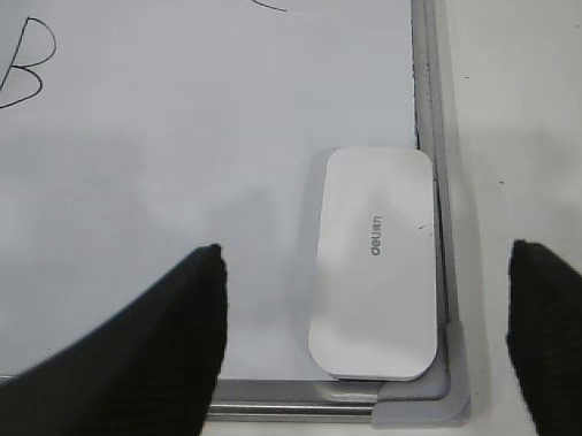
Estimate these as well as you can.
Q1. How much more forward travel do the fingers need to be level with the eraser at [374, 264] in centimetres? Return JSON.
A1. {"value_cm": 13.5}

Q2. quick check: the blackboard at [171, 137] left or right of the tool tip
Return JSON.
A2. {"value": "left"}

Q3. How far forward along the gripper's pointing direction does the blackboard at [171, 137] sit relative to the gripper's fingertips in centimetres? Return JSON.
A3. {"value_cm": 24.5}

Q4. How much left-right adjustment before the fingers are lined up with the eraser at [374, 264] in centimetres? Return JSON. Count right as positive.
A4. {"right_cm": 0.7}

